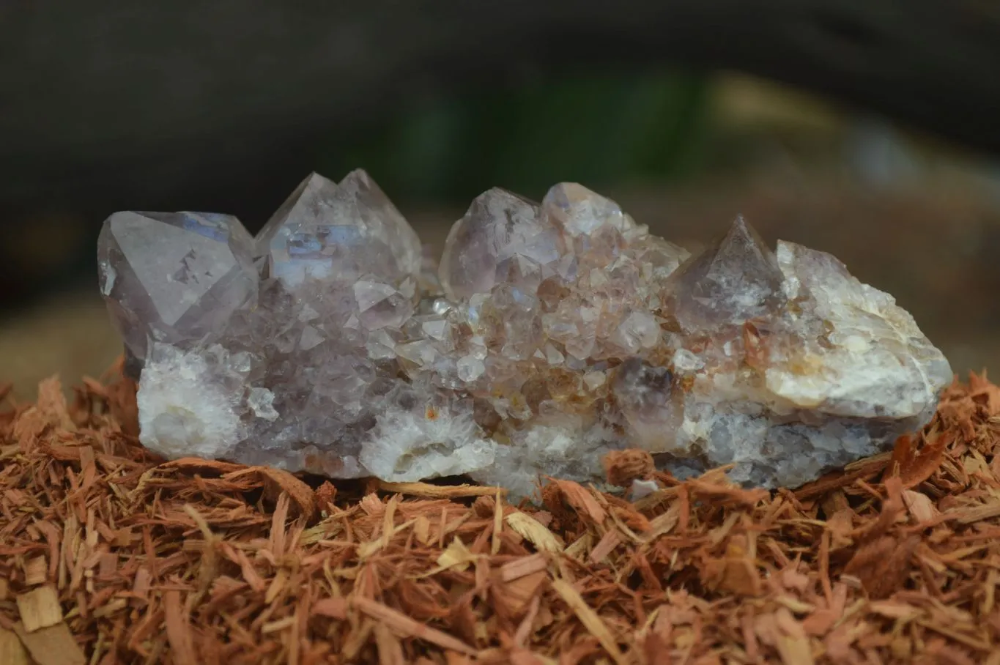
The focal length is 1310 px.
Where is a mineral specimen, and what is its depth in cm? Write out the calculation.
Pixel: (507, 345)
Edges: (111, 309), (951, 375)
Apparent span = √((951 − 111)² + (375 − 309)²) = 843 px
Actual span ≈ 13.5 cm
Depth = focal length × actual span / apparent span = 1310 × 13.5 / 843 = 21.0 cm
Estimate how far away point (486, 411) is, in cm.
21.2
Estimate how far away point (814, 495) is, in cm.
20.8
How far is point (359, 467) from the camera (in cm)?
21.0
